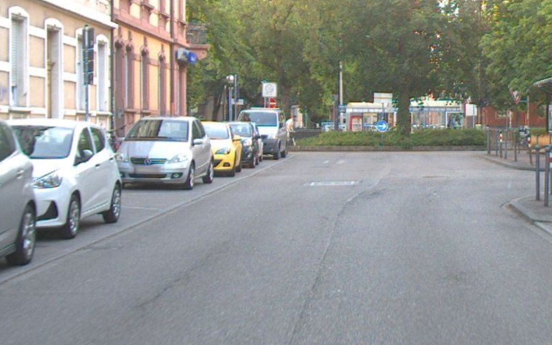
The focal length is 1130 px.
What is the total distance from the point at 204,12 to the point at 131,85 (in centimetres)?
1440

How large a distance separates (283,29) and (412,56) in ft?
24.5

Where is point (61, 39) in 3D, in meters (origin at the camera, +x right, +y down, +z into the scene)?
(-5.81, -3.48, 31.79)

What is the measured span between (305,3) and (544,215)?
46053 millimetres

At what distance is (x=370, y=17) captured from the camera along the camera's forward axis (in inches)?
2550

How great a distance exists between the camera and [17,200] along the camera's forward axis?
479 inches

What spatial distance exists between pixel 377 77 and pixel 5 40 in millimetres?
41632

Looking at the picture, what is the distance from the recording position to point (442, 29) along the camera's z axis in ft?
194

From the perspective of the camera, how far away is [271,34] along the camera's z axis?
64.7m

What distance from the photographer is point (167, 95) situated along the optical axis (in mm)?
47258

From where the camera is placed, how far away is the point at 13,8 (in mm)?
27557

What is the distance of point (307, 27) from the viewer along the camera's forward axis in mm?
61766

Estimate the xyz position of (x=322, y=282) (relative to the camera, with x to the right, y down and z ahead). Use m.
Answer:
(0.45, 0.99, 10.81)

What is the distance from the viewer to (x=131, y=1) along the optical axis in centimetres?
4013

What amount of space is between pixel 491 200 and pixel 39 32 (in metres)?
13.4

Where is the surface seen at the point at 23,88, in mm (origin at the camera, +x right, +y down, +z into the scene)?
(-6148, -1991, 28725)

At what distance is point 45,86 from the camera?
99.1 feet
